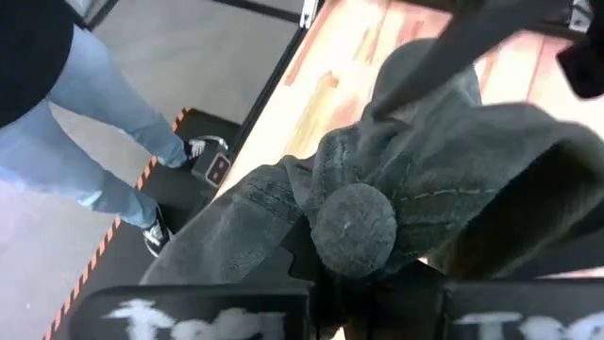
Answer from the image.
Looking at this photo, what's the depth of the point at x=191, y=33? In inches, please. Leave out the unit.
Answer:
70.4
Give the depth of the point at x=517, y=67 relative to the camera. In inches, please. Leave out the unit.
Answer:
19.2
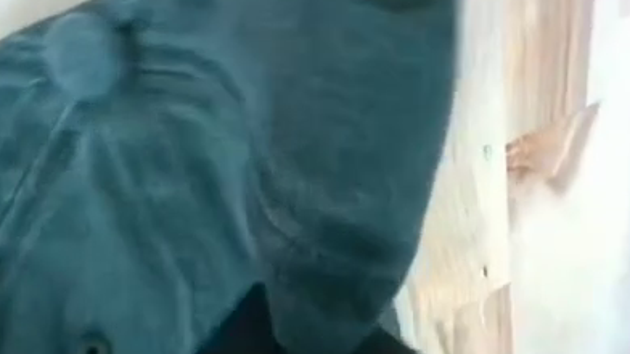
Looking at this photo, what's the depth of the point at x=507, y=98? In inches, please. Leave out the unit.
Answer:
7.1
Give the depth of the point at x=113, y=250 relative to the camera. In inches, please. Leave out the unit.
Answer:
5.1
